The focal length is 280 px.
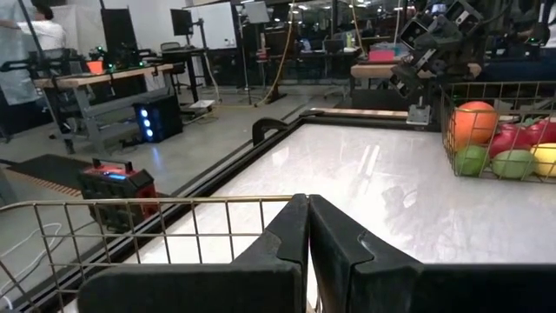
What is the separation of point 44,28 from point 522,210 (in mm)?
4034

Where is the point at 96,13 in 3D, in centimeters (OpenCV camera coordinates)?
(-215.4, -170.5, 325.7)

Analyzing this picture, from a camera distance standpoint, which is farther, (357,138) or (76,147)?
(76,147)

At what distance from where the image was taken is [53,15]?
302.6 centimetres

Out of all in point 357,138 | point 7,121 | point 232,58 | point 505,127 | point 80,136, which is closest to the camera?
point 505,127

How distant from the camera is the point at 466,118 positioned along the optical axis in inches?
18.80

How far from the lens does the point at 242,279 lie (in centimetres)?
3.5

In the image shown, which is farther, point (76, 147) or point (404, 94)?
point (76, 147)

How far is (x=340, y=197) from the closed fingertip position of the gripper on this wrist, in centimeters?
34.4

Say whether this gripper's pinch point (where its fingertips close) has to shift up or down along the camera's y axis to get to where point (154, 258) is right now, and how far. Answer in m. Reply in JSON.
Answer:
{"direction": "down", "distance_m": 0.105}

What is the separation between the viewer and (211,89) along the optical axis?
18.157ft

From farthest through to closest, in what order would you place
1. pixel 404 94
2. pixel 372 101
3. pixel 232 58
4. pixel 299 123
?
pixel 232 58, pixel 372 101, pixel 299 123, pixel 404 94

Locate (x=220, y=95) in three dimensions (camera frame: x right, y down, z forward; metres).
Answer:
(-1.155, -1.218, 5.355)

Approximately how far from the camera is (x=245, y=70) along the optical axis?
4.92 metres

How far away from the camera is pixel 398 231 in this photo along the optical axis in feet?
1.18

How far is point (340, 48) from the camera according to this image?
4.31 meters

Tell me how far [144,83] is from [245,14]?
200.9 centimetres

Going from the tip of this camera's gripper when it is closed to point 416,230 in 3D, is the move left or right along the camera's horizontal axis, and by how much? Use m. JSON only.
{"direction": "right", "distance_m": 0.162}

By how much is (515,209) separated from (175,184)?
233.6 centimetres

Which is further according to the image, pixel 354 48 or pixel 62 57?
pixel 354 48

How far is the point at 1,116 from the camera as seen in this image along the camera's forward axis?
3642 millimetres

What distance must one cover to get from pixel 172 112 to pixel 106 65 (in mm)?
859

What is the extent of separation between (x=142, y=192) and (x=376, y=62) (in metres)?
1.85

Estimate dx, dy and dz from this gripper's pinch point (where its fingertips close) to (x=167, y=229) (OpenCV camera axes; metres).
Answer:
(-0.171, 0.081, 0.288)

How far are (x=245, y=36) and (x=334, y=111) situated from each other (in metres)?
4.35

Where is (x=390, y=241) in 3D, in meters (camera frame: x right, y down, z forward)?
(0.134, 0.100, 0.343)

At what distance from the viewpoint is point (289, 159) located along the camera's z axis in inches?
23.14
